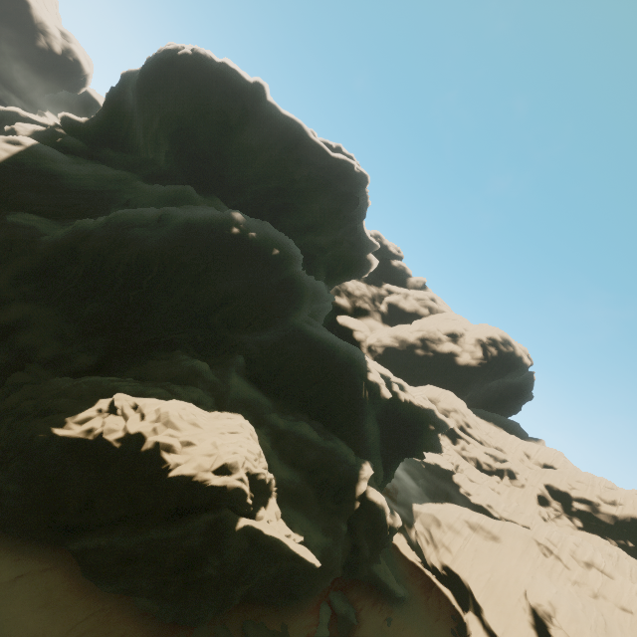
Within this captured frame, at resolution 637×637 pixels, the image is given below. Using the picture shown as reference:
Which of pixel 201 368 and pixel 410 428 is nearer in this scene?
pixel 201 368

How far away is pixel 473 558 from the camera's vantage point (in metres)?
39.6

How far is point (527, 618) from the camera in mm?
32312

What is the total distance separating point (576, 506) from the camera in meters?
50.2

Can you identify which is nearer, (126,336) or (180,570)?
(180,570)

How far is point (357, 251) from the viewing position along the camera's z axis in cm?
6494

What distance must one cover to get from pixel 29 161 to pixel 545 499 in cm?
8499

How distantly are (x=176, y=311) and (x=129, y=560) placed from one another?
1946cm

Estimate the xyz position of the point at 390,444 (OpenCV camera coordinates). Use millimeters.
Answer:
(9402, 16405, 41500)

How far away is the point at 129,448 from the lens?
15000 mm

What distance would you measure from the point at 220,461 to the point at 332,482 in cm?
1398

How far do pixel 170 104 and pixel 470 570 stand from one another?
70359mm

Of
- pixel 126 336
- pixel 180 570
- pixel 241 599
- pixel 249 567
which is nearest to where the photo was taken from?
pixel 180 570

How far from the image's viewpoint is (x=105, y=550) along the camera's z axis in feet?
47.2

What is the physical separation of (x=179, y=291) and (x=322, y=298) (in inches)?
763

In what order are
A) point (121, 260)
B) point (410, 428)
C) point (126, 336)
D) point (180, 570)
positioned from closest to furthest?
point (180, 570) → point (121, 260) → point (126, 336) → point (410, 428)

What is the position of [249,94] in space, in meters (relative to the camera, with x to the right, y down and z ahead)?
(-9.64, -31.29, 44.41)

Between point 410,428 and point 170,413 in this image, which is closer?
point 170,413

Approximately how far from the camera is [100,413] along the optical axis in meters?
16.3

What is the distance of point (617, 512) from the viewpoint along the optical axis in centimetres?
4856

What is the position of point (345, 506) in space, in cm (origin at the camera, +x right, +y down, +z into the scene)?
(227, 1556, 2642)

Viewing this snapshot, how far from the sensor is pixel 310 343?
118ft

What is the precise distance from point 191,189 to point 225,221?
509 inches
